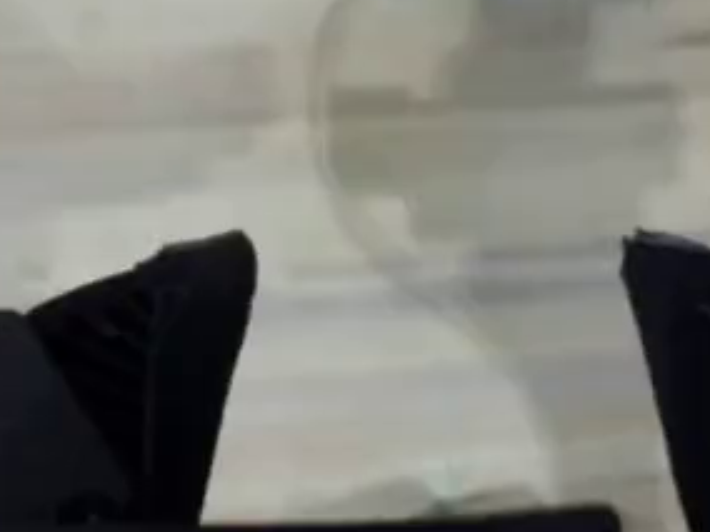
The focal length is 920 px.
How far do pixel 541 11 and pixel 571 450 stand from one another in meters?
0.258

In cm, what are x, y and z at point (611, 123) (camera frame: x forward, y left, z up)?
(49.7, -14.3, 8.0)

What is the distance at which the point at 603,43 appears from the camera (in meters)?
0.486

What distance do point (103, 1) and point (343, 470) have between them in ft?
0.963

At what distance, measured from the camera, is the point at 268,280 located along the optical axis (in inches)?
20.37

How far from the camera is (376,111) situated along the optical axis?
49.5 cm

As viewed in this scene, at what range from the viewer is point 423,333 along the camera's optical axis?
52.6cm

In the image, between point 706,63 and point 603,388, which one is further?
point 603,388

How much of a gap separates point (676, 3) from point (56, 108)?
34.0cm

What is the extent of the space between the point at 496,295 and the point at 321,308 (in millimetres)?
100

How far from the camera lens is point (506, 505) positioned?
1.811 ft

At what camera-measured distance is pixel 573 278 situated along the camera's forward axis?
0.519 meters

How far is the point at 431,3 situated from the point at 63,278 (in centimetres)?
25.0

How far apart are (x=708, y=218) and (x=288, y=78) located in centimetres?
25.1

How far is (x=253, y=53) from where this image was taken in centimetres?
48.8

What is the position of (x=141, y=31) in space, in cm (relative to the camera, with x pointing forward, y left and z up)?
(48.5, 11.2, 12.4)

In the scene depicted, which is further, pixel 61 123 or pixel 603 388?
pixel 603 388

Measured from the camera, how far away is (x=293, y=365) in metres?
0.530

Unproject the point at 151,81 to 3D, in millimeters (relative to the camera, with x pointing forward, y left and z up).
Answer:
(491, 108, 99)

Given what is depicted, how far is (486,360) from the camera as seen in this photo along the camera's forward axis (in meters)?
0.530
